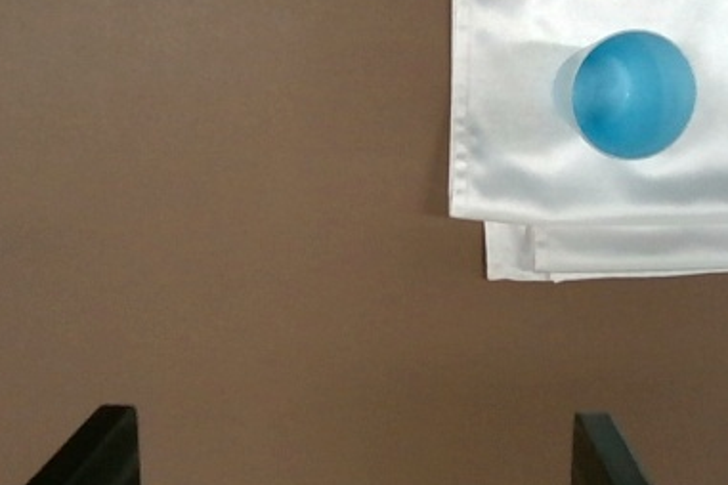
### Is the blue cup located at (633, 86) sitting left or right of the fingertips? Tell me briefly.
From what I can see, right.

### Give me the range from the camera to the blue cup located at (633, 86). In mm, please. Tell me briefly.
The depth is 436 mm.

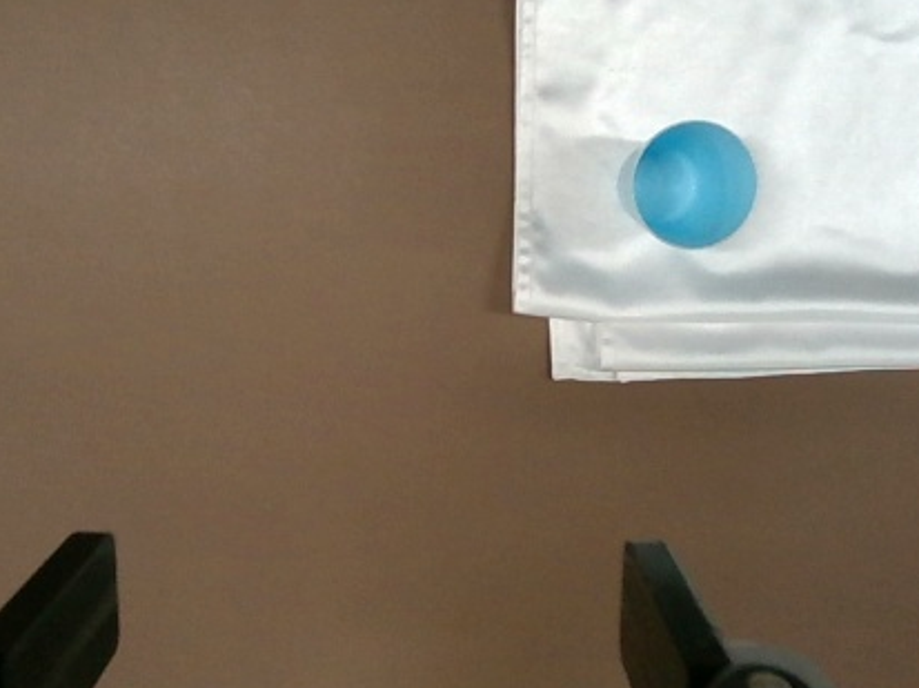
### Is the blue cup located at (697, 183) sitting left or right of the fingertips? Tell me briefly.
From what I can see, right.

### Give me the range from the camera to the blue cup located at (697, 183). In mm, please. Tell me briefly.
The depth is 514 mm.

